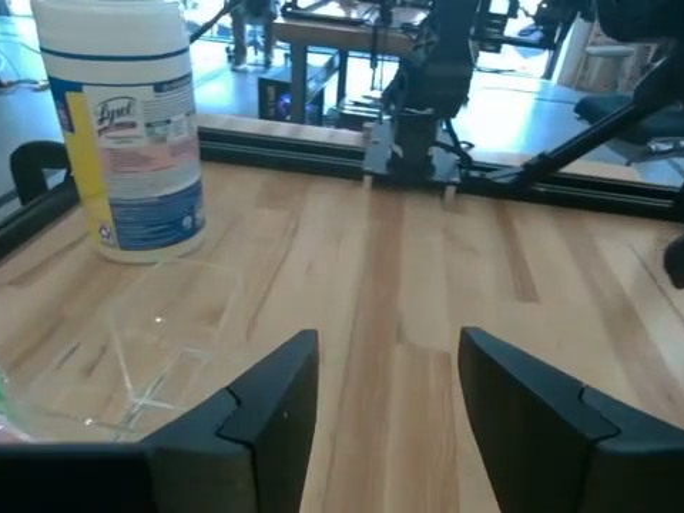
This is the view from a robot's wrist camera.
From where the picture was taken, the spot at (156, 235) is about 41.6 cm away.
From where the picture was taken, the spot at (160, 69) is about 35.1 cm away.
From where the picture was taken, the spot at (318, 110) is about 261.8 cm away.
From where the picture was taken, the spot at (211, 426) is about 6.2 cm away.
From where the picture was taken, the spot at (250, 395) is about 7.1 cm away.
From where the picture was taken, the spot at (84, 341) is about 34.7 cm away.
